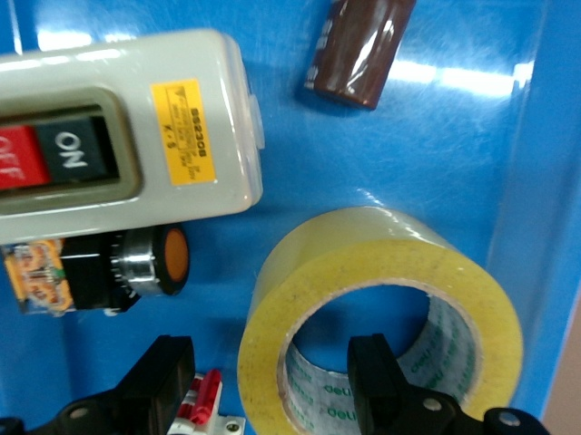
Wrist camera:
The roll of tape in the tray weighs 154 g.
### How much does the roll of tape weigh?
154 g

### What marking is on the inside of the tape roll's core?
Repeated green printed text

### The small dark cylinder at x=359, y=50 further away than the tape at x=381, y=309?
Nope

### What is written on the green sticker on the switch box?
The sticker is yellow, not green; it reads BS230B

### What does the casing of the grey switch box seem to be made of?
Plastic

